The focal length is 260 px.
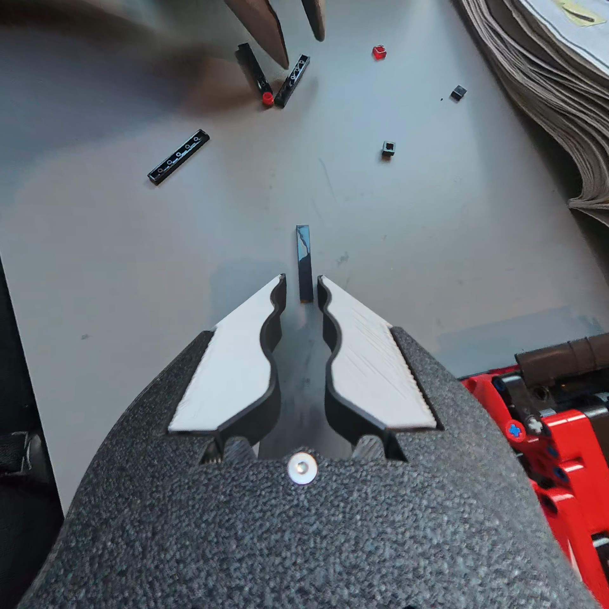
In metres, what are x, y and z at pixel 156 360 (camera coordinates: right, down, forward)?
(-0.082, 0.031, 0.142)

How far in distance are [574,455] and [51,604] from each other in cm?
14.8

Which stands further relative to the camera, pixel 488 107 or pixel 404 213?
pixel 488 107

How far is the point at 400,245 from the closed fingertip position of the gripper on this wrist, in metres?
0.068

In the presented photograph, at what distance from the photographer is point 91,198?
16.1 cm

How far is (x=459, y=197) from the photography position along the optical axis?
0.174 meters

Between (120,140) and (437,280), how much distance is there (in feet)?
0.743

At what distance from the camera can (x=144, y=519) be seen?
0.146ft

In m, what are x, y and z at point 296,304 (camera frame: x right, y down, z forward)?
(-0.005, 0.000, 0.153)

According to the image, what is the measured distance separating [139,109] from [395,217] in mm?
190

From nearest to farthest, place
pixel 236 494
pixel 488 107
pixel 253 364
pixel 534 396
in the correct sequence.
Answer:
pixel 236 494 < pixel 253 364 < pixel 534 396 < pixel 488 107

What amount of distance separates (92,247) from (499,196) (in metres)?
0.265

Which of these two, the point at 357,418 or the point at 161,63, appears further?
the point at 161,63

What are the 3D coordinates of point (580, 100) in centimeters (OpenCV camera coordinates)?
(16.8, -12.4, 15.5)

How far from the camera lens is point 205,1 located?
20.0cm

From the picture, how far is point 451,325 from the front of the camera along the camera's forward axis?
15.4cm

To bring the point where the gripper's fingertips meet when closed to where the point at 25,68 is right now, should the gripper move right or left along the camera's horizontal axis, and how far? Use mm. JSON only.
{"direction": "left", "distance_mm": 194}

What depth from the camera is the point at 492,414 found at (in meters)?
0.104

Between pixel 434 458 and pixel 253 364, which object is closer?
pixel 434 458

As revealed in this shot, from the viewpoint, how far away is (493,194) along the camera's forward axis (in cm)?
17.5

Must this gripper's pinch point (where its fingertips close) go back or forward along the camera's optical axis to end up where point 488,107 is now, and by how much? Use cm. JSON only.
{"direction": "forward", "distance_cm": 3.8}

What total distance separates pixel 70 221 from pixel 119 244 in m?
0.034

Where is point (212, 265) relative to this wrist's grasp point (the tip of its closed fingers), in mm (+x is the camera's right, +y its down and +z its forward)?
(-56, -10, 3)

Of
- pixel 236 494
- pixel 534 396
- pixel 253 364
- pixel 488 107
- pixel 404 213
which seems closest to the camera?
pixel 236 494

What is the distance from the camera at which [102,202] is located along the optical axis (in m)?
0.160

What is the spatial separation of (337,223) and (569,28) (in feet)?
0.631

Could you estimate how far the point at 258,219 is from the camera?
16.3 cm
